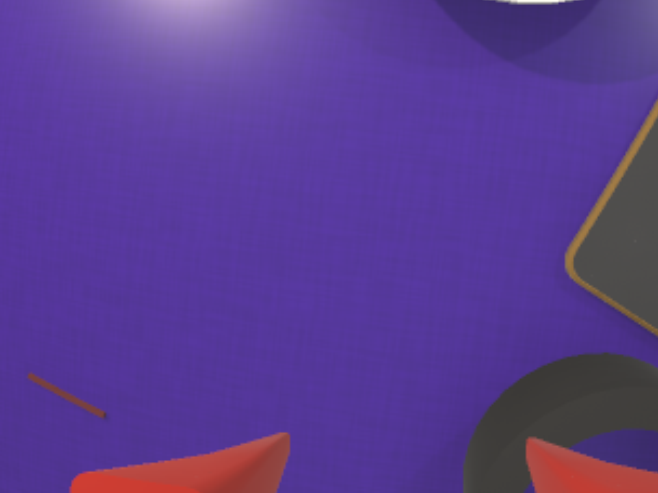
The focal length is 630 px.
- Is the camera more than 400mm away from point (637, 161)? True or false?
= False.
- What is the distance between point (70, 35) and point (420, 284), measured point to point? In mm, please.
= 193
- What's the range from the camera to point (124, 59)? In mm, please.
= 257
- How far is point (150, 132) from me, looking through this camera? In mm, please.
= 258
